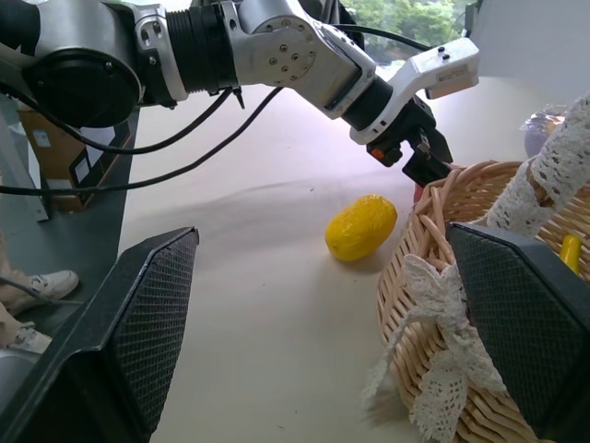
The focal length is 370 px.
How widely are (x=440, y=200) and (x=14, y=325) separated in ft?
3.312

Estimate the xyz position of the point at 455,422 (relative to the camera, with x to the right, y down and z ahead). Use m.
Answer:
(0.081, 0.099, 0.177)

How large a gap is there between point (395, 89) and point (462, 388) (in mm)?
218

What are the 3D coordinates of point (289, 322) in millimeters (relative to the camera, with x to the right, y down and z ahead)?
(-1, 73, 264)

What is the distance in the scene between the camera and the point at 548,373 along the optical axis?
0.208 ft

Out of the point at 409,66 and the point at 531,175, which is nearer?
the point at 531,175

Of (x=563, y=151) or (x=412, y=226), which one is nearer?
(x=563, y=151)

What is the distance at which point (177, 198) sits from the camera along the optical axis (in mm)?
361

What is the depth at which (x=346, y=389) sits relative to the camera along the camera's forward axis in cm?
22.7

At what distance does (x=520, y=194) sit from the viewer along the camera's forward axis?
0.136 metres

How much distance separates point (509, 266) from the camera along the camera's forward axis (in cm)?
7.4

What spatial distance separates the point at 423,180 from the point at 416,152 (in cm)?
3.0

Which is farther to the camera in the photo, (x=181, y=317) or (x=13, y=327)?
(x=13, y=327)

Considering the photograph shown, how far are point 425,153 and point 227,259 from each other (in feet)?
0.613

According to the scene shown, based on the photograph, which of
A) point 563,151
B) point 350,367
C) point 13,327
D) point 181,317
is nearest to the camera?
point 181,317

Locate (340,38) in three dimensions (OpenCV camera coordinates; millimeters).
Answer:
(36, -134, 267)

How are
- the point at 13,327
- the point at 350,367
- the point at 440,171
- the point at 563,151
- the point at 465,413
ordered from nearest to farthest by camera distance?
the point at 563,151 → the point at 465,413 → the point at 350,367 → the point at 440,171 → the point at 13,327

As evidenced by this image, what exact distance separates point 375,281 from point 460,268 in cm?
20.8

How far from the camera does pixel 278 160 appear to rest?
431 millimetres

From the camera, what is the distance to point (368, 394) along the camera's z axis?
0.690ft

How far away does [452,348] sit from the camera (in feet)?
0.522

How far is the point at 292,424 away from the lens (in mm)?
210

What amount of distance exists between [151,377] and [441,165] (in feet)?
0.979
